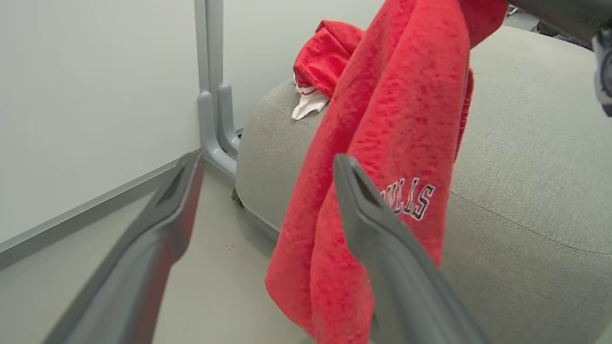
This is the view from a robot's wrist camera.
**camera to the hanging garment at pixel (392,137) distance pls
In centimeters, please. Format: JSON**
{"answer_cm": 17.8}

**Compare the depth of point (39,182) and point (402,311); which is closer to the camera? Format: JSON**
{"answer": "point (402,311)"}

**Depth of point (65,194) from the viewer? In centimeters, please. Format: JSON**
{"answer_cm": 58.1}

**What's nearer the camera in this picture, point (512,107) or point (522,162)? Format: JSON**
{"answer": "point (522,162)"}

**From this vantage point, how far off is point (41,0)? In centimeters, please. Format: JSON**
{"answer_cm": 40.9}

**Check whether the distance from the camera to point (404,277) exceeds 6 cm. Format: JSON**
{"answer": true}

